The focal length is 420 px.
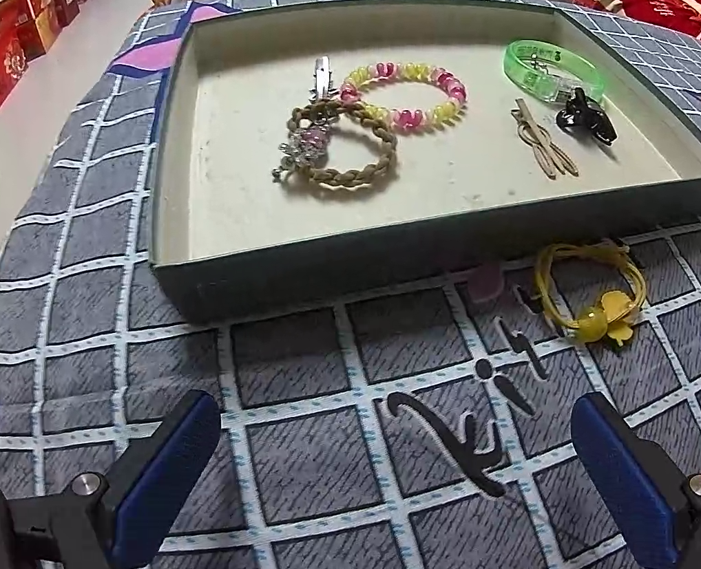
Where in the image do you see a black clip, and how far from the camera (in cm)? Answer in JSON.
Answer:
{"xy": [586, 121], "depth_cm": 21.0}

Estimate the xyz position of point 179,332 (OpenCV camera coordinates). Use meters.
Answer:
(-0.065, 0.018, 0.151)

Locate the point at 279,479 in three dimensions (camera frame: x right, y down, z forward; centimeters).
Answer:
(-2.4, 6.1, 12.3)

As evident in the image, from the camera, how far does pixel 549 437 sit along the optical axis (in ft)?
0.421

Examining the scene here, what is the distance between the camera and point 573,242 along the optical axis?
0.553ft

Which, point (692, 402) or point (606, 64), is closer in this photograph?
point (692, 402)

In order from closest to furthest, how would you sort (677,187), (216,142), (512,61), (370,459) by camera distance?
1. (370,459)
2. (677,187)
3. (216,142)
4. (512,61)

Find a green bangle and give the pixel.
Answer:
(556, 67)

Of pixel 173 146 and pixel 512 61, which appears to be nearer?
pixel 173 146

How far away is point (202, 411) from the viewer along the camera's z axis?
0.106 meters

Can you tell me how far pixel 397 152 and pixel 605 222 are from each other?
0.104 metres

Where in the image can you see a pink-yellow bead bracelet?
(405, 97)

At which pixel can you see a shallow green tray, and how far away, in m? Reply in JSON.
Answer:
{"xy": [170, 160], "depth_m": 0.170}

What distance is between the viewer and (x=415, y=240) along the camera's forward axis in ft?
0.457

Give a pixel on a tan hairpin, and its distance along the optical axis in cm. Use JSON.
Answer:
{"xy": [545, 142], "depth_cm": 20.5}

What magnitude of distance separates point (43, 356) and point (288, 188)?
0.133 meters

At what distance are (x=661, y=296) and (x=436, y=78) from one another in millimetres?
178

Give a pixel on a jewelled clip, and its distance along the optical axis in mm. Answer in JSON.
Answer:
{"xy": [321, 77], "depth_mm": 223}

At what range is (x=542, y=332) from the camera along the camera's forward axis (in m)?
0.150

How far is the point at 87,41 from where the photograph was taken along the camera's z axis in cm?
161.9

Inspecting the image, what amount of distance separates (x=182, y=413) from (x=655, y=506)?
0.109 meters

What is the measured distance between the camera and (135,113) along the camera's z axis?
0.762 ft

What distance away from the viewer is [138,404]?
13.5 cm
